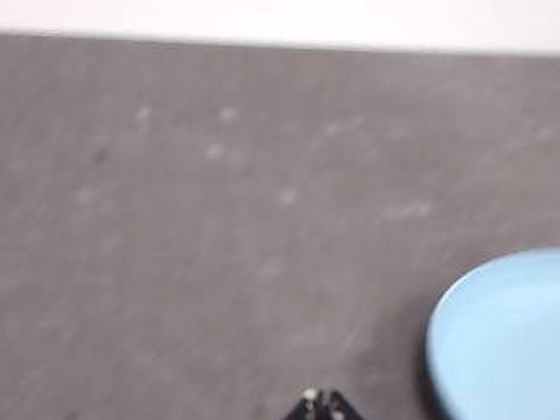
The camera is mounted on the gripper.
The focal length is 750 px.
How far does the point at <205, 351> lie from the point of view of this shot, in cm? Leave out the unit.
34

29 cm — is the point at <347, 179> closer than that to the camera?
nope

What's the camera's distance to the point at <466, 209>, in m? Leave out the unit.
0.49

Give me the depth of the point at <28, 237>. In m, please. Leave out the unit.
0.42

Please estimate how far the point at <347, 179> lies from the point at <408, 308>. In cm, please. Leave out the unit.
16

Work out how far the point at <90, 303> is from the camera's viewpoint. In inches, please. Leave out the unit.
14

